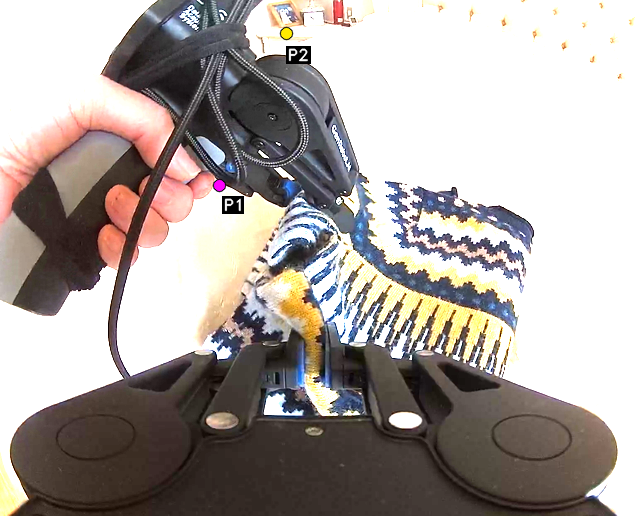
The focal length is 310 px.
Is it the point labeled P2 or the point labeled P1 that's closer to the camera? The point labeled P1.
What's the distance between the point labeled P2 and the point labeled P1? Roughly 145.3 centimeters.
